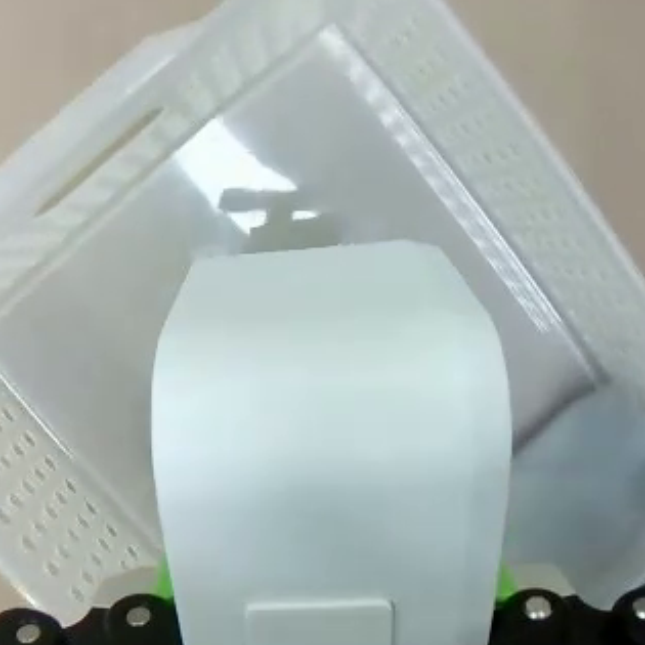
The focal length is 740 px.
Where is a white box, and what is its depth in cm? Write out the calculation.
Position in the image: (328, 447)
Endpoints: (158, 504), (506, 504)
Span in the image = 506 - 158 = 348 px
Physical span ~ 4.5 cm
Distance from the camera = focal length * physical span / span in the image = 740 * 4.5 / 348 = 9.6 cm
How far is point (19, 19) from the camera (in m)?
0.265
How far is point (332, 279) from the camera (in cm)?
11.0
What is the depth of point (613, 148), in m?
0.279
